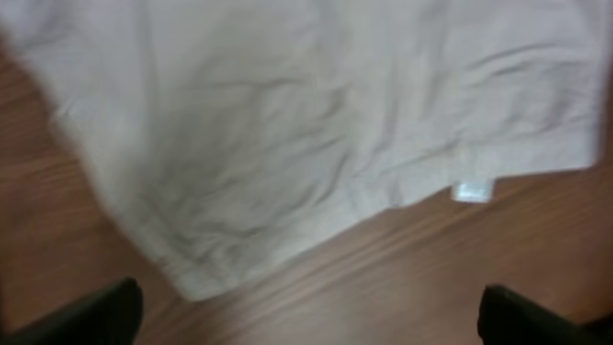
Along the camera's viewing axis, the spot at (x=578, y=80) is 0.360 metres out.
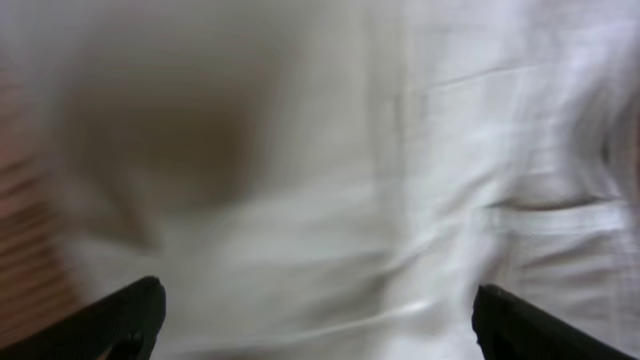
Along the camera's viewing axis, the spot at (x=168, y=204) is 0.163 metres out.
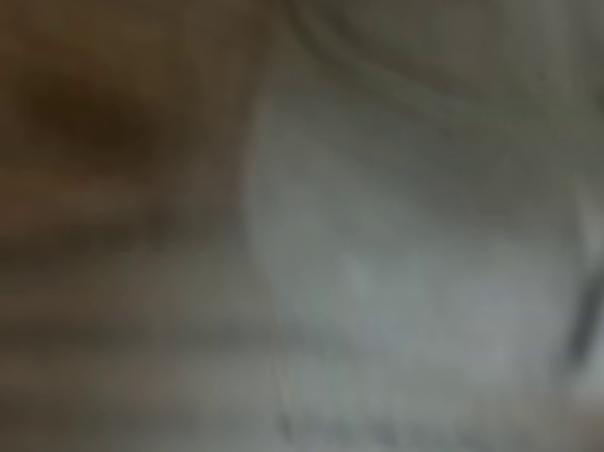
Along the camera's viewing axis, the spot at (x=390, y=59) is 0.124 metres out.
